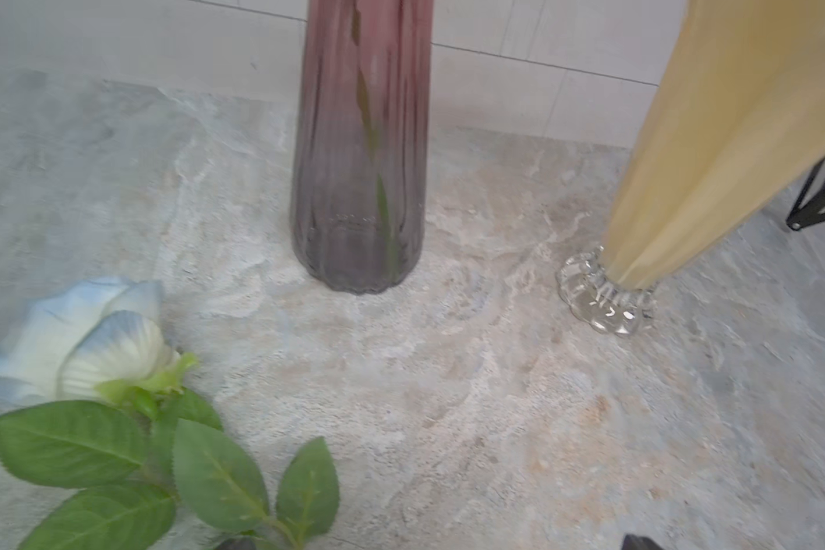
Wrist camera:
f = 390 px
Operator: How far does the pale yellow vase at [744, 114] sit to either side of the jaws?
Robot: 0.152 meters to the right
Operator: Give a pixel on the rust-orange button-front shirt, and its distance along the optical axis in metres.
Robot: Not in frame
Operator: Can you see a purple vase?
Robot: Yes
